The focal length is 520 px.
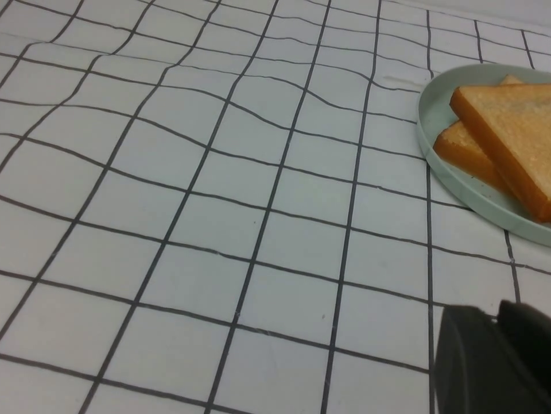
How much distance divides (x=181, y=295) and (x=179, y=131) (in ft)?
0.399

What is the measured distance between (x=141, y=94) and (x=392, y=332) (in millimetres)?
221

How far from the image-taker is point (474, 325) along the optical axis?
9.9 centimetres

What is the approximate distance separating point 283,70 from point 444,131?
131mm

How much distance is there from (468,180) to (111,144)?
0.226 m

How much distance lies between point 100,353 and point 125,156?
0.412ft

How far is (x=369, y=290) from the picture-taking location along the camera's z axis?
0.269 meters

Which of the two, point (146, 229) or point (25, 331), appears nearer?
point (25, 331)

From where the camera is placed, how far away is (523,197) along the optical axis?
11.86 inches

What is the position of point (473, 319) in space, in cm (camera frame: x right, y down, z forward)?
(3.9, 2.2, 10.2)

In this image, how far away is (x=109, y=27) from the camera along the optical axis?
1.337 ft

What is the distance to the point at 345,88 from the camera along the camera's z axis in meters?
0.394

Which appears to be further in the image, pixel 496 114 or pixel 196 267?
pixel 496 114

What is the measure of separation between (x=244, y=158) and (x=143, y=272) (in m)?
0.103

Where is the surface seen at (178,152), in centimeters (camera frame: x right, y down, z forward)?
(-6.0, -3.4, 32.0)

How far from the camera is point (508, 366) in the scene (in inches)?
3.33

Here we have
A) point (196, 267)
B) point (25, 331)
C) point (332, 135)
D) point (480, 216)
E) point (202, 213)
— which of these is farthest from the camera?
point (332, 135)

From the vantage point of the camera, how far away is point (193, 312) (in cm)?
24.7

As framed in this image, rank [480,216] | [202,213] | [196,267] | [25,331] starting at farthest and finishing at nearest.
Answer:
[480,216], [202,213], [196,267], [25,331]

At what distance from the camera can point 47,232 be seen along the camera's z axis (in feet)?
0.877

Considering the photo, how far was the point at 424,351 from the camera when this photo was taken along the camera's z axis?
0.249m

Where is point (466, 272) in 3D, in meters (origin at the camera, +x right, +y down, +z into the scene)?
(0.106, 0.037, 0.286)

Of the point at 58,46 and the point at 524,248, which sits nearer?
the point at 524,248
